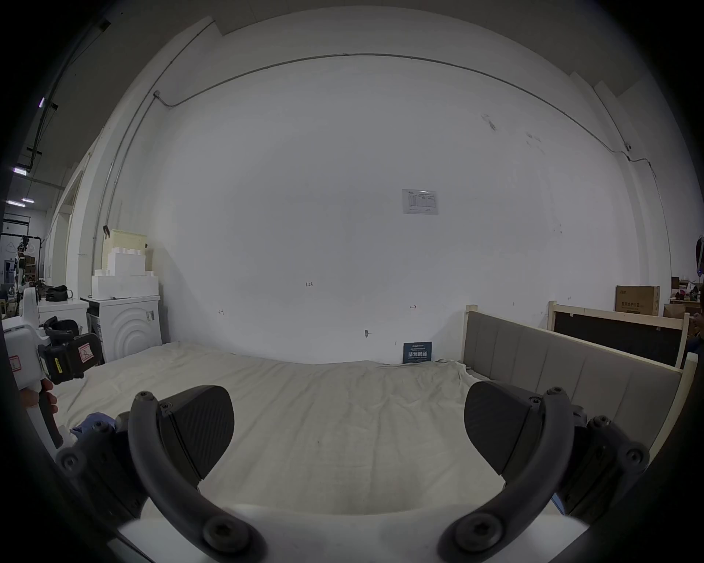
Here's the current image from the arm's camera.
- More than 1 m between the camera and point (373, 400)?
= no
- Estimate depth: point (273, 186). (Unit: meters) Roughly is fine. Digits only.
= 1.2
- What's the depth to point (233, 264)? (Unit: meters) Roughly is fine. Digits only.
= 1.2
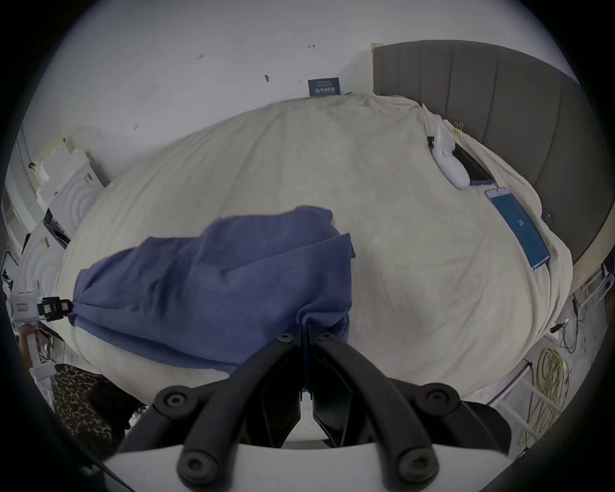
- More than 0.9 m between the camera and point (304, 119)?
= no
